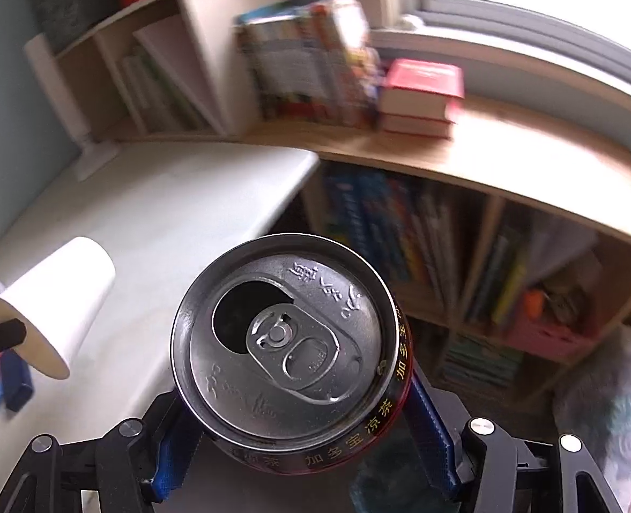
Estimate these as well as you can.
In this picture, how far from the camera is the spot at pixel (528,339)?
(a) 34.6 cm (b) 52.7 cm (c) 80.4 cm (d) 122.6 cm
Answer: b
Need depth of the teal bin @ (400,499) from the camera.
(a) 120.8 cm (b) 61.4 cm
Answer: b
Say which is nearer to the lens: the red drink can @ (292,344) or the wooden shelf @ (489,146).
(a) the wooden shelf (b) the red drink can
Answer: b
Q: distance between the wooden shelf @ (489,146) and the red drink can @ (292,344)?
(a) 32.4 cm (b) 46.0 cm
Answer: b
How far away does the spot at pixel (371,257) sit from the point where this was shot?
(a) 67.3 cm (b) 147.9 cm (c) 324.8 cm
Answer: a
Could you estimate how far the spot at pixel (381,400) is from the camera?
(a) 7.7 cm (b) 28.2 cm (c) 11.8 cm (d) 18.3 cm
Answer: a
